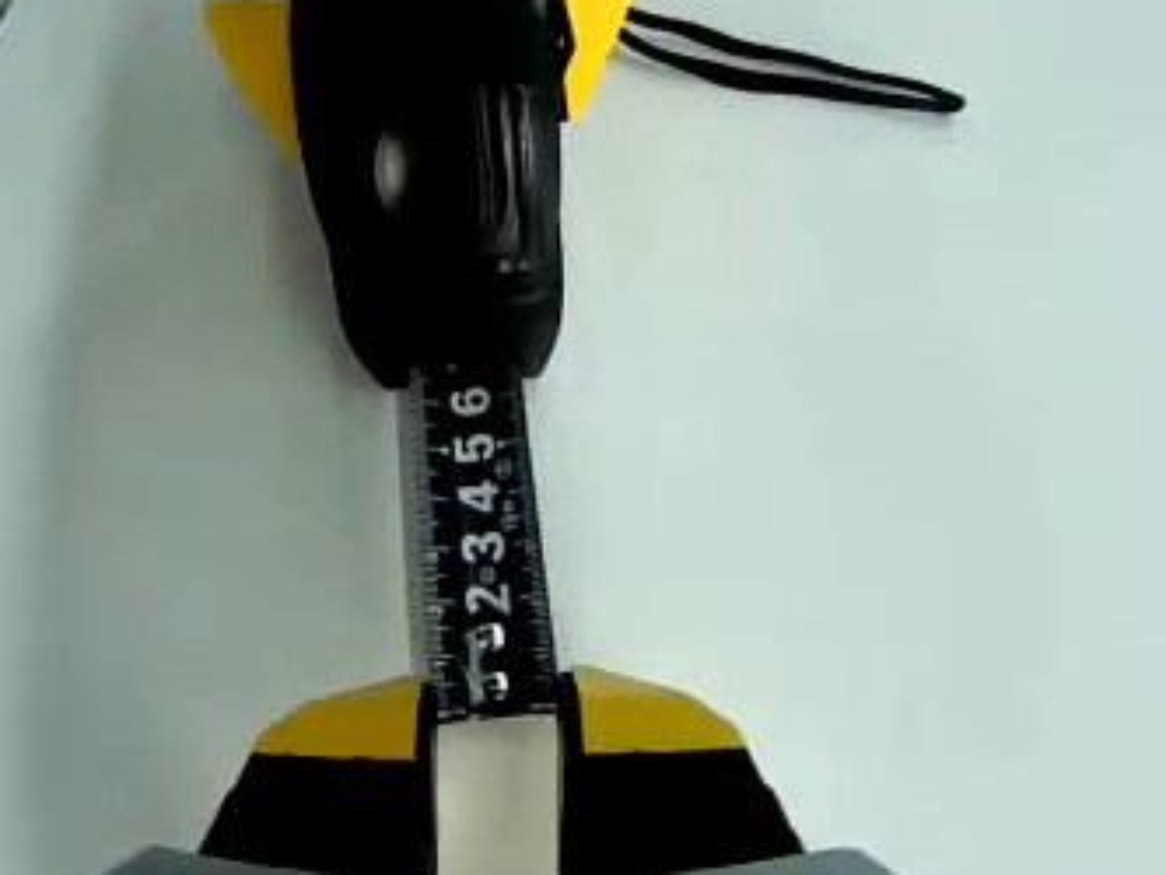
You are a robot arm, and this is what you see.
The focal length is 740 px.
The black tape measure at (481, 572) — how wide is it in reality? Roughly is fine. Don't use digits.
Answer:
Twenty-three millimetres.
